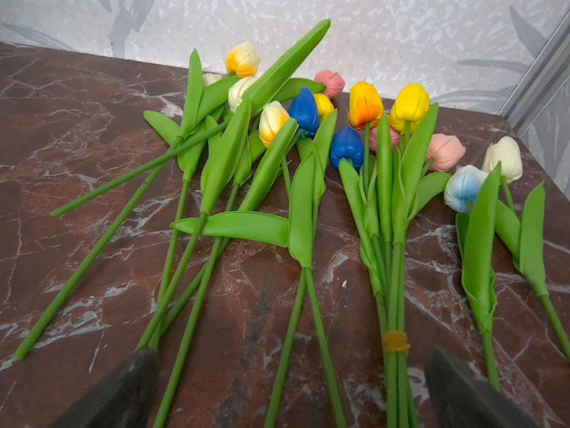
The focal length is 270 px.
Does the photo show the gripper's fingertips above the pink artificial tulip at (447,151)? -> no
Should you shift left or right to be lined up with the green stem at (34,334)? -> left
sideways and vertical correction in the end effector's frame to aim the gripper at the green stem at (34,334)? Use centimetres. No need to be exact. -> left by 14 centimetres and down by 4 centimetres
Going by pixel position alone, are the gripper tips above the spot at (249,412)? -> yes
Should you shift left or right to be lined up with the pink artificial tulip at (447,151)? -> right
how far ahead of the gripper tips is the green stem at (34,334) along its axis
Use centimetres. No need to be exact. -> 5 centimetres
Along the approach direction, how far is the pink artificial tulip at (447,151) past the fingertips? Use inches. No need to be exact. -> 8 inches
